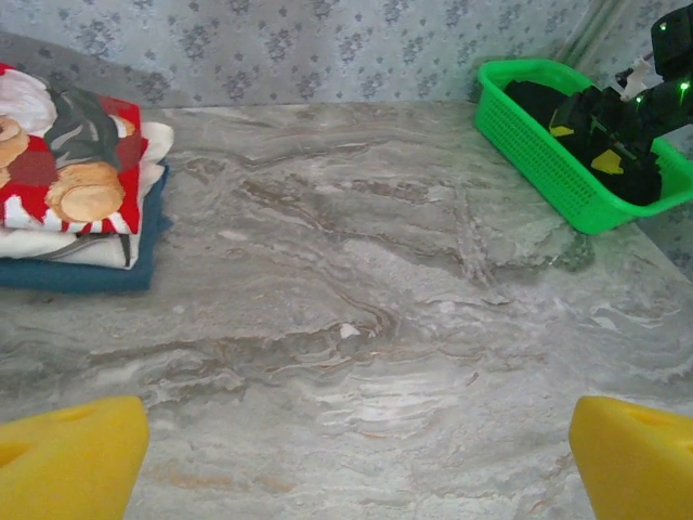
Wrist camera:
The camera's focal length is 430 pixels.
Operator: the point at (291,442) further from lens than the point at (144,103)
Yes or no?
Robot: No
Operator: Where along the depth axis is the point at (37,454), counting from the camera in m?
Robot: 0.066 m
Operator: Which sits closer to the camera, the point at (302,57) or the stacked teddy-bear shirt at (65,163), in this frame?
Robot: The stacked teddy-bear shirt at (65,163)
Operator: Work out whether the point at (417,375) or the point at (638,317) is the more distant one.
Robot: The point at (638,317)
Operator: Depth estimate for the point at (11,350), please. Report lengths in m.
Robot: 0.373 m
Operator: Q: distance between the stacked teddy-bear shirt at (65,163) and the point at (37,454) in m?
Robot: 0.396 m
